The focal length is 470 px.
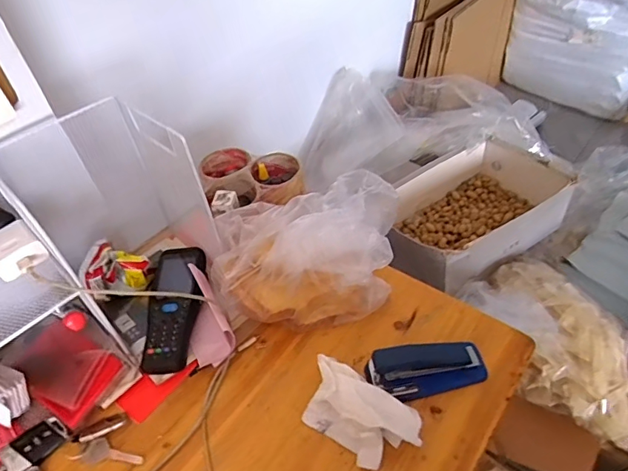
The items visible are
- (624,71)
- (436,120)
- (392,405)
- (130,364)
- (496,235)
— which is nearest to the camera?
(392,405)

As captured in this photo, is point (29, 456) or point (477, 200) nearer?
point (29, 456)

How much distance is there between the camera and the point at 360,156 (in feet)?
3.736

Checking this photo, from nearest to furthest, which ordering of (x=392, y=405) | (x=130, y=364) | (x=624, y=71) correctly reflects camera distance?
1. (x=392, y=405)
2. (x=130, y=364)
3. (x=624, y=71)

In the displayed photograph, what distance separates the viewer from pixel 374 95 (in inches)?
43.84

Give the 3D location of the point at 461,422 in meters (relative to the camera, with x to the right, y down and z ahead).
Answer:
(0.156, 0.198, 0.498)

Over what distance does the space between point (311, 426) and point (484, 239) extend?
57.6cm

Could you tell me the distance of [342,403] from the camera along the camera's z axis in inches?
18.90

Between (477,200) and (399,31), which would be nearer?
(477,200)

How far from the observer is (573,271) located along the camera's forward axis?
0.881 m

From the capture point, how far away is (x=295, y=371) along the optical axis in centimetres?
55.7

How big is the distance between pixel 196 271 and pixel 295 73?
73.4 cm

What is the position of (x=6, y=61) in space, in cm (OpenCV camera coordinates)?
(-32.3, -18.3, 49.4)

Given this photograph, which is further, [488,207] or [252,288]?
[488,207]

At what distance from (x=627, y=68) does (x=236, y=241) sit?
1.639 meters

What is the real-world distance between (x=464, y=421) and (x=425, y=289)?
179 mm

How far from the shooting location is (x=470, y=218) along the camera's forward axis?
981mm

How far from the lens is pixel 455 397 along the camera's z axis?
51.9 cm

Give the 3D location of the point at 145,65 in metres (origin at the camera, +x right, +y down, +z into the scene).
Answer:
(-0.315, -0.319, 0.880)

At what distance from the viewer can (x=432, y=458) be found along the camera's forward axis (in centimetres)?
47.5

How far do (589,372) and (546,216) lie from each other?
0.361 metres

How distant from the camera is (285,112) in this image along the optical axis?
118.7cm

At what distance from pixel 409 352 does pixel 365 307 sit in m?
0.086
